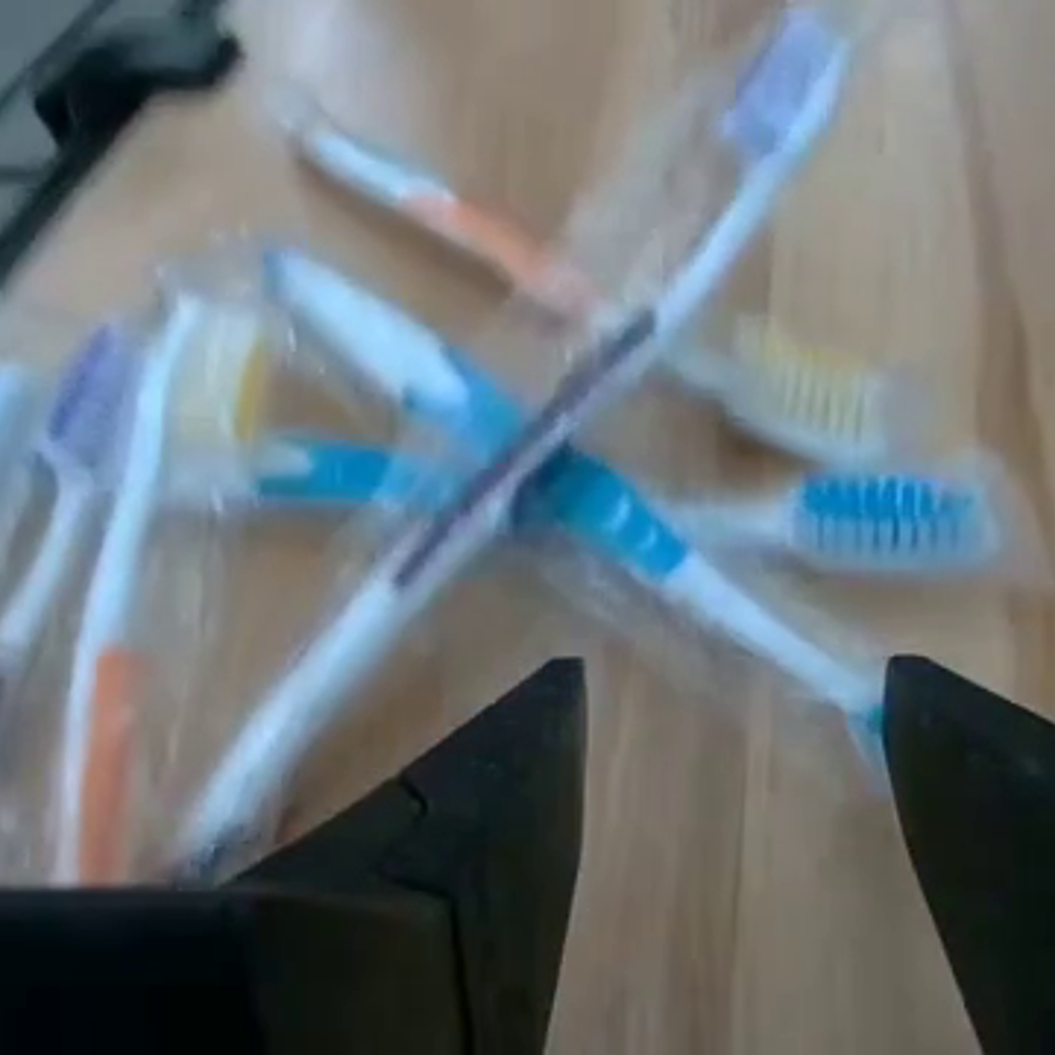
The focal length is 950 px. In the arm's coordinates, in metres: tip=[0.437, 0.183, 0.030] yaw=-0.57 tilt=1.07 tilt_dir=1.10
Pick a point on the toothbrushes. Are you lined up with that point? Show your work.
Toothbrushes: at (558, 476)
Going straight down, the gripper lands at: (750, 793)
Offset right in the picture ≈ -0.027 m
Offset up in the picture ≈ 0.052 m
Picture right, in the arm's axes = (cos(yaw), sin(yaw)) = (cos(-0.57), sin(-0.57)) = (0.842, -0.540)
Picture up, in the arm's axes = (-sin(yaw), cos(yaw)) = (0.540, 0.842)
Move = offset right × picture right + offset up × picture up = -0.027 × (0.842, -0.540) + 0.052 × (0.540, 0.842) = (0.005, 0.058) m
Target = tip + move = (0.437, 0.183) + (0.005, 0.058) = (0.442, 0.241) m
Distance to move = √(0.005² + 0.058²) = 0.058 m
Lined up (within 0.02 m)? 0.058 ≥ 0.02, so no
